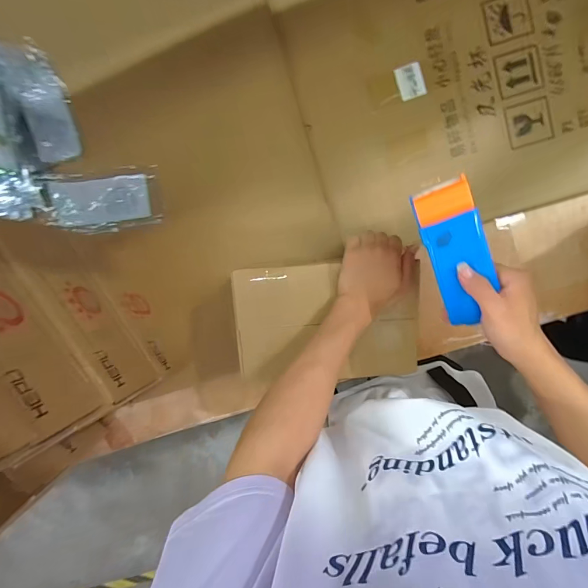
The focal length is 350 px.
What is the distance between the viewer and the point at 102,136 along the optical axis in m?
0.660

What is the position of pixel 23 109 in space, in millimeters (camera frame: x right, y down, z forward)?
(-463, -313, 670)

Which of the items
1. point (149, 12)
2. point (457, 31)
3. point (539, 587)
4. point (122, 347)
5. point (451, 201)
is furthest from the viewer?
point (149, 12)

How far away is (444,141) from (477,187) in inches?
3.77

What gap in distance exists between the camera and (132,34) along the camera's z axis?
65.8cm

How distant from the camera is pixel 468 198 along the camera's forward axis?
0.349 m

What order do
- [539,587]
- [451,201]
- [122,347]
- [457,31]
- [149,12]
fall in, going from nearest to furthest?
[539,587] < [451,201] < [122,347] < [457,31] < [149,12]

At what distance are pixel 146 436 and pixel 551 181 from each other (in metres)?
0.892

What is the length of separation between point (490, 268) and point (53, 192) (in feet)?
2.356

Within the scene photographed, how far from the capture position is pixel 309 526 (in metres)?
0.241

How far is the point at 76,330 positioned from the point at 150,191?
1.021 feet

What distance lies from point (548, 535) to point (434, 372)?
1.100ft

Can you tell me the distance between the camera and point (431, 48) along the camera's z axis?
58.7cm

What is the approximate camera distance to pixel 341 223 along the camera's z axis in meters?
0.594

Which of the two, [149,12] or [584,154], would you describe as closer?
[584,154]

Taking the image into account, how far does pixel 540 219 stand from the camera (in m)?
0.589

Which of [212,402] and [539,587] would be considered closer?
[539,587]

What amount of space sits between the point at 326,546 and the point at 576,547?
15.1 centimetres

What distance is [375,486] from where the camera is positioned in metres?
0.274

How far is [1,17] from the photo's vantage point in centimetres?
69.4

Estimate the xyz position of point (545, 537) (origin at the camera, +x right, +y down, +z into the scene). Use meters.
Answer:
(0.151, 0.147, 0.185)

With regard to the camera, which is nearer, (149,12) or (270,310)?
(270,310)

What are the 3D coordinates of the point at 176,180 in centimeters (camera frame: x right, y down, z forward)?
(-20.7, -20.0, 66.7)
